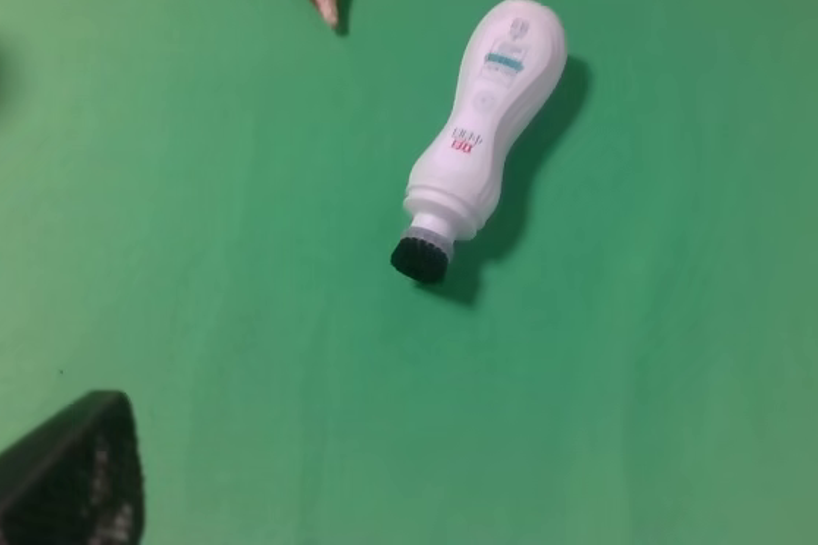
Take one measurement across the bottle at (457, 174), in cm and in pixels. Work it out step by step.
Actual size ≈ 15.0 cm
Edges: (408, 276), (541, 5)
Size in pixels = √((541 - 408)² + (276 - 5)²) = 302 px
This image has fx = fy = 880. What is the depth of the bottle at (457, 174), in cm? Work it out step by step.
Depth = focal length · actual size / size in pixels = 880 · 15.0 / 302 = 43.7 cm
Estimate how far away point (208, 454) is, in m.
0.40
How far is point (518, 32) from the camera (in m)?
0.43
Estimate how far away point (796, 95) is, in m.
0.46
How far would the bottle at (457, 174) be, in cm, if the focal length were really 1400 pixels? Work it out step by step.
Depth = focal length · actual size / size in pixels = 1400 · 15.0 / 302 = 69.5 cm
